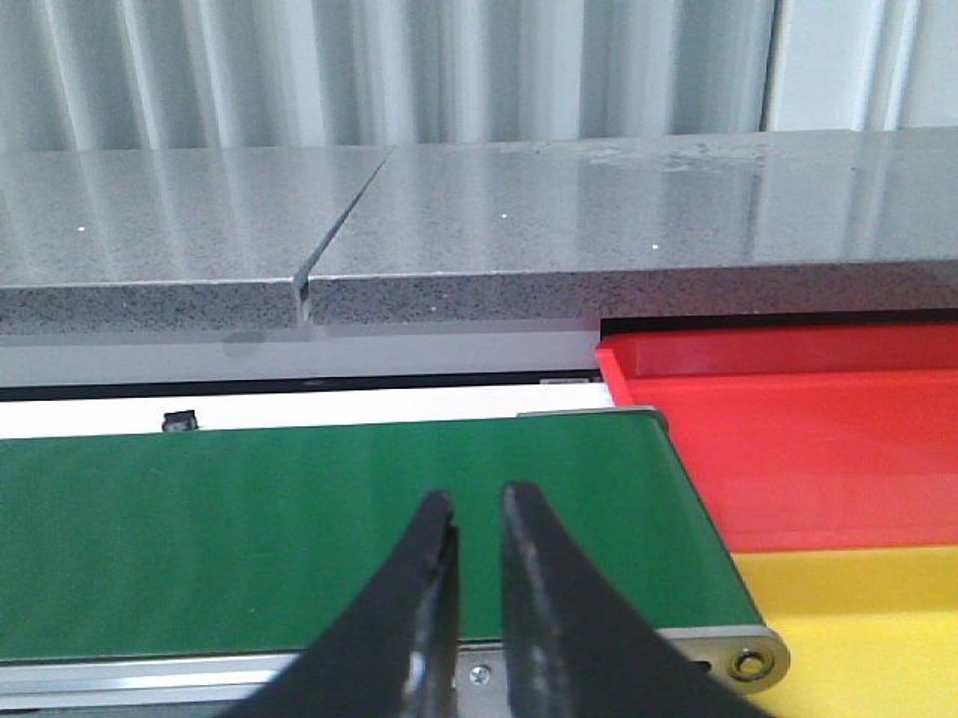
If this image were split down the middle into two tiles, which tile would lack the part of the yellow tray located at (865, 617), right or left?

left

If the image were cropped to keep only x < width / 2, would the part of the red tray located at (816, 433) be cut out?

yes

